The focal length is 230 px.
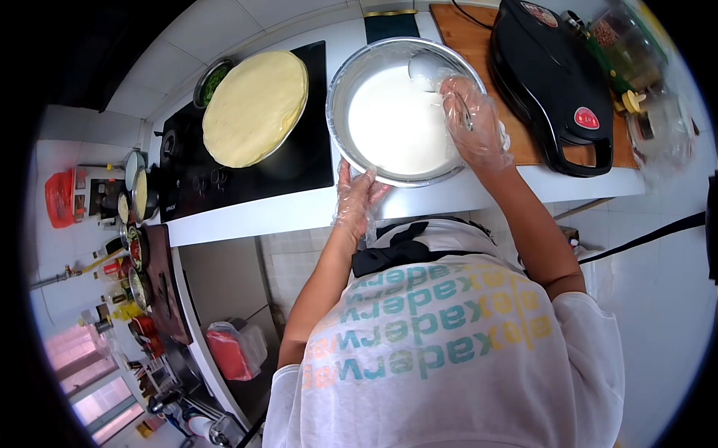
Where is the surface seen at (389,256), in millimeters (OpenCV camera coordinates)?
(16, 35, 283)

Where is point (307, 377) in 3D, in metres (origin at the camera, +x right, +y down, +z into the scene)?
(-0.064, 0.140, 0.175)

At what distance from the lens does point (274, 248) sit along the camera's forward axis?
1.403 m

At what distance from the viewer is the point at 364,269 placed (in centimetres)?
29.5

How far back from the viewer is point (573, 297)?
0.573 feet

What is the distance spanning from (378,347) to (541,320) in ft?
0.461

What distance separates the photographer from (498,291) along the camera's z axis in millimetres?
170

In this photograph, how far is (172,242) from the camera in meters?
0.633

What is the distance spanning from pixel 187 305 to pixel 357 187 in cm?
86.6

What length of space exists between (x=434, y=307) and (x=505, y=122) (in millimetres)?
440

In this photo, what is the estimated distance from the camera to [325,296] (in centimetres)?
31.7

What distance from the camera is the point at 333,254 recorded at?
1.110ft

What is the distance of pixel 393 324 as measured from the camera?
18.5cm

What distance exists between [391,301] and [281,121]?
0.383 meters

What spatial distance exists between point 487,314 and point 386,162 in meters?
0.337

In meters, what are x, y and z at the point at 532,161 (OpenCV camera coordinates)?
(0.344, -0.149, 0.405)

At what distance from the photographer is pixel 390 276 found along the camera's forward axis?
259 mm
